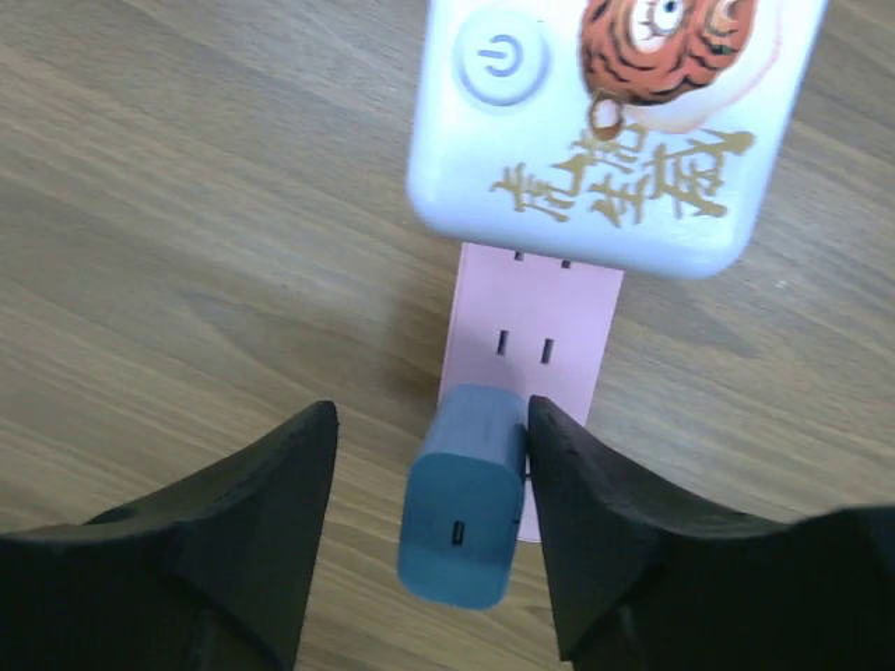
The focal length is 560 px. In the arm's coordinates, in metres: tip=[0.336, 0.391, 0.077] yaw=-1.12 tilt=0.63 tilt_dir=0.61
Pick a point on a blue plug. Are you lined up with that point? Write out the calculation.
Blue plug: pixel (462, 510)
Where the gripper would land if it went straight down: (430, 410)
Error right in the picture ≈ 0.010 m
Error up in the picture ≈ -0.013 m
Picture right, in the arm's axes = (cos(yaw), sin(yaw)) = (cos(-1.12), sin(-1.12)) = (0.436, -0.900)
Picture up, in the arm's axes = (-sin(yaw), cos(yaw)) = (0.900, 0.436)
Move = error right × picture right + error up × picture up = 0.010 × (0.436, -0.900) + (-0.013) × (0.900, 0.436) = (-0.007, -0.015) m
New position = tip + move = (0.336, 0.391) + (-0.007, -0.015) = (0.329, 0.376) m
Distance to move = √((-0.007)² + (-0.015)²) = 0.017 m
Lined up (within 0.02 m)? 0.017 < 0.02, so yes
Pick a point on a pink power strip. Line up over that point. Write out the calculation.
Pink power strip: pixel (539, 329)
Where the gripper would land if it went straight down: (430, 410)
Error right in the picture ≈ 0.029 m
Error up in the picture ≈ 0.020 m
Picture right, in the arm's axes = (cos(yaw), sin(yaw)) = (cos(-1.12), sin(-1.12)) = (0.436, -0.900)
Picture up, in the arm's axes = (-sin(yaw), cos(yaw)) = (0.900, 0.436)
Move = error right × picture right + error up × picture up = 0.029 × (0.436, -0.900) + 0.020 × (0.900, 0.436) = (0.031, -0.017) m
New position = tip + move = (0.336, 0.391) + (0.031, -0.017) = (0.367, 0.374) m
Distance to move = √(0.031² + (-0.017)²) = 0.035 m
Lined up to begin with (within 0.02 m)? 0.035 ≥ 0.02, so no
